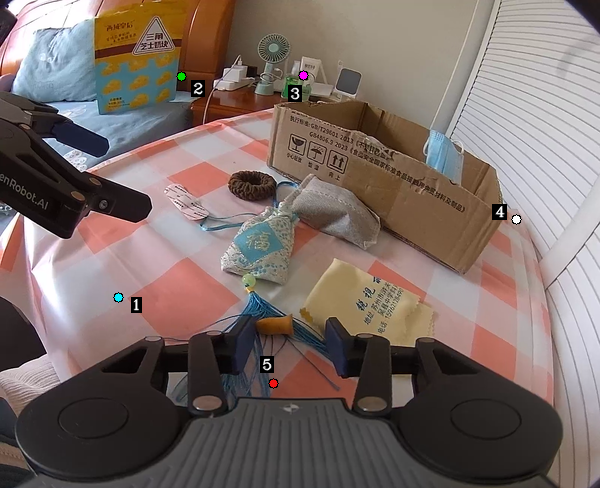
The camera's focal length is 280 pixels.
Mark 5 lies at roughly 14.6 centimetres from the camera.
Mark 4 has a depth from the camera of 40.4 centimetres.
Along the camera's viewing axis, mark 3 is 66.5 centimetres out.
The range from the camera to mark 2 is 73.7 centimetres.
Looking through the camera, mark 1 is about 16.2 centimetres away.
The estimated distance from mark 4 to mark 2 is 101.3 centimetres.
